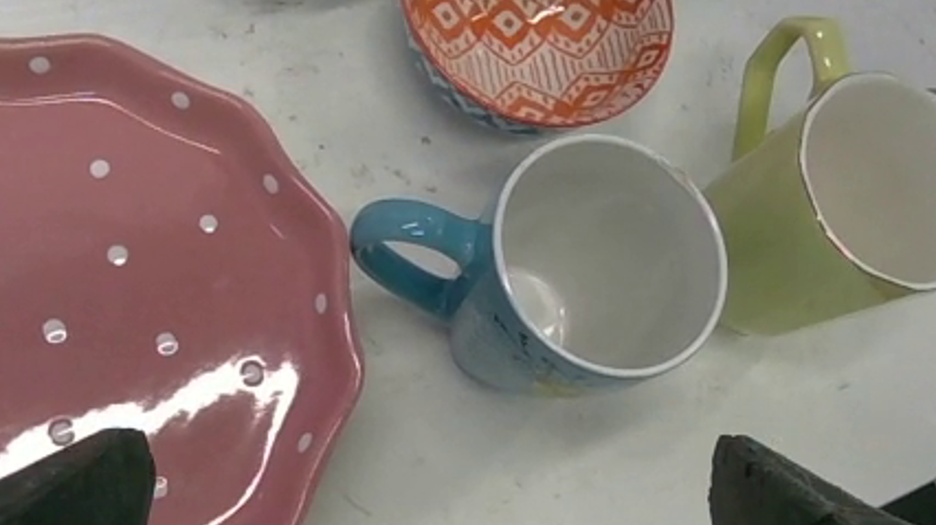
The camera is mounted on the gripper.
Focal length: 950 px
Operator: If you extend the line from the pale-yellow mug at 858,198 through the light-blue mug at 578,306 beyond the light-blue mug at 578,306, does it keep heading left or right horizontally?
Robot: left
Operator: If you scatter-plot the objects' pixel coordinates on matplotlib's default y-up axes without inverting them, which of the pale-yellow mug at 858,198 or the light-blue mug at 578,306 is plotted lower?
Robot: the pale-yellow mug
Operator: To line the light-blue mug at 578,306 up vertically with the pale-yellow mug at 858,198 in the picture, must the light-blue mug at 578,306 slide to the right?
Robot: yes
